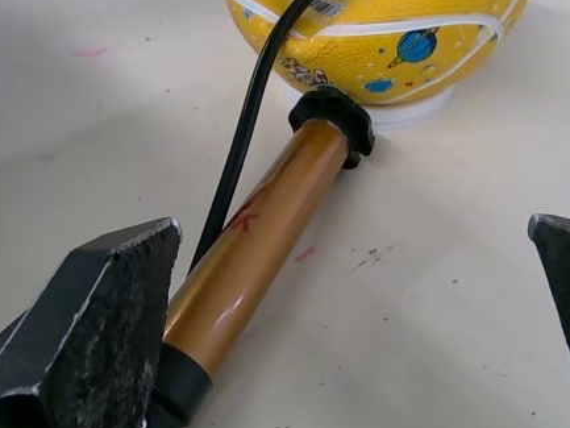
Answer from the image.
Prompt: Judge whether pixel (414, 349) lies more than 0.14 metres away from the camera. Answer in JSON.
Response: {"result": true}

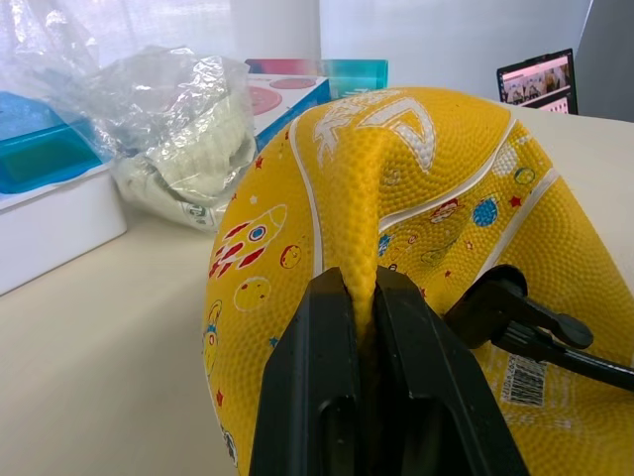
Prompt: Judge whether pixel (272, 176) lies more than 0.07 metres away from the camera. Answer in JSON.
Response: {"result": true}

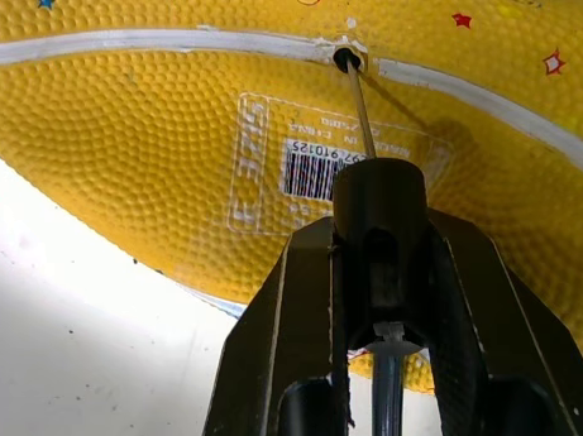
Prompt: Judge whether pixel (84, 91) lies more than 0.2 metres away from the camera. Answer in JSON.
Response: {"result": false}

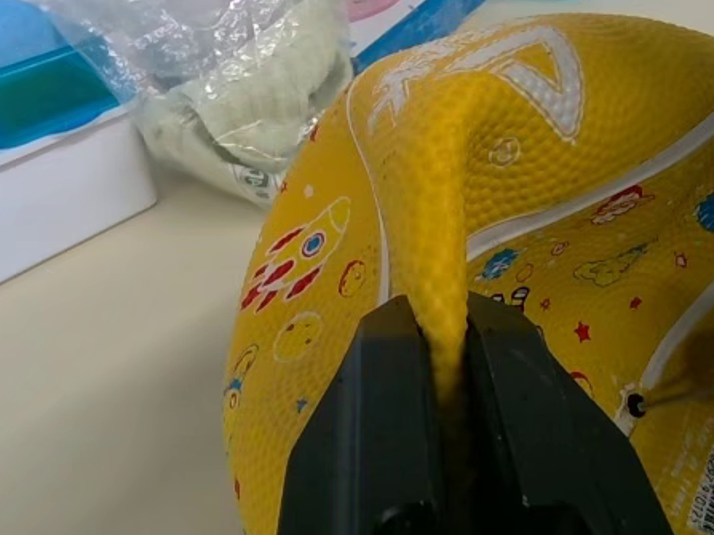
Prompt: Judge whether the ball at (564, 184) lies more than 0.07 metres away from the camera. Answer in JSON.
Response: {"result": true}

